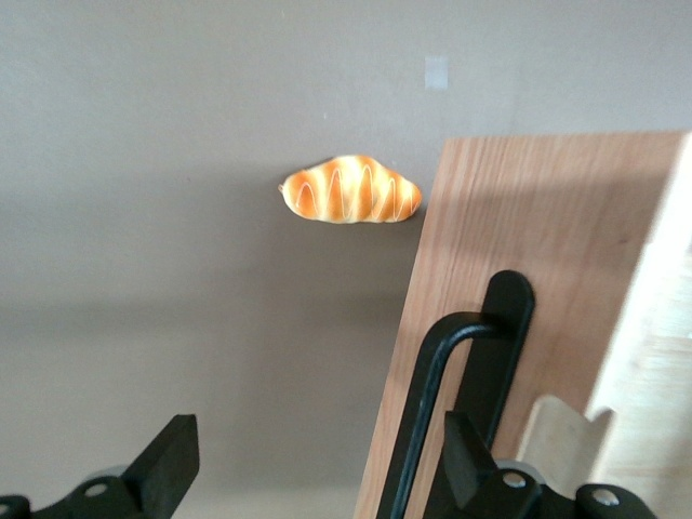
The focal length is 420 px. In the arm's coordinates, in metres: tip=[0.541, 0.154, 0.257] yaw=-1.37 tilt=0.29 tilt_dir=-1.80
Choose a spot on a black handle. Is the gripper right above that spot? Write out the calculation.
Black handle: at (429, 373)
Going straight down, the gripper lands at: (264, 247)
Gap right in the image ≈ 0.045 m
Gap up in the image ≈ 0.006 m (measured in the arm's xy plane; from this camera angle, the point appears below the landing spot)
Image right, in the arm's axes = (cos(yaw), sin(yaw)) = (cos(-1.37), sin(-1.37)) = (0.199, -0.980)
Image up, in the arm's axes = (-sin(yaw), cos(yaw)) = (0.980, 0.199)
Move = gap right × image right + gap up × image up = 0.045 × (0.199, -0.980) + 0.006 × (0.980, 0.199) = (0.015, -0.043) m
Goal = tip + move = (0.541, 0.154) + (0.015, -0.043) = (0.556, 0.111) m
Distance to move = √(0.015² + (-0.043)²) = 0.046 m
Lined up (within 0.02 m)? 0.046 ≥ 0.02, so no
